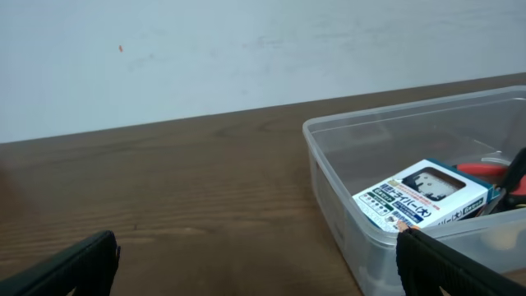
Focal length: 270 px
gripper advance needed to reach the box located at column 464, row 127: 27 cm
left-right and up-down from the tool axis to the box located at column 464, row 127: right by 28 cm, down by 6 cm
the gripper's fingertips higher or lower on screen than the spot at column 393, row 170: lower
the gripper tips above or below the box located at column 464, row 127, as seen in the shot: below
